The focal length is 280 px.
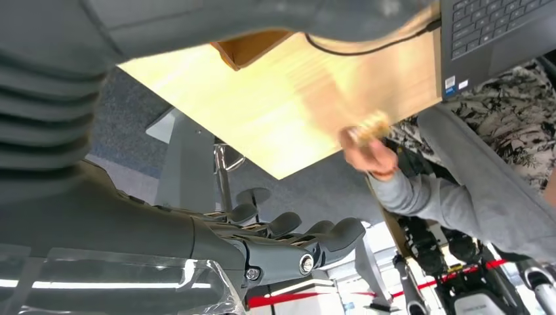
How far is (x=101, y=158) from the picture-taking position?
177.7 centimetres

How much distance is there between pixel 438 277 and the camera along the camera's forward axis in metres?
1.680

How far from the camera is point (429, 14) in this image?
1.191ft
